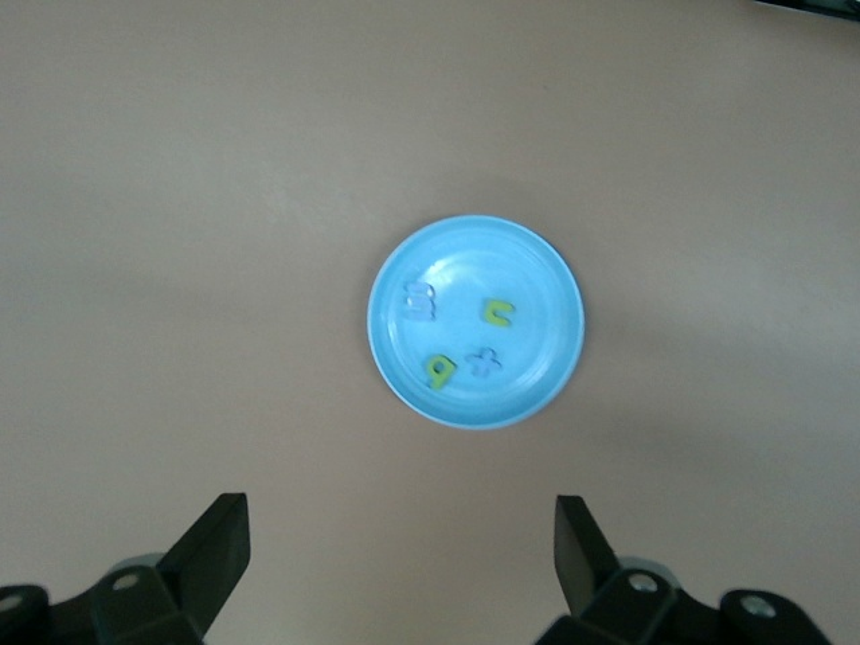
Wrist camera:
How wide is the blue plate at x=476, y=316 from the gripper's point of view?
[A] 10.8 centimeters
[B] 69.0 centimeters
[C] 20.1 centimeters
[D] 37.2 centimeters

C

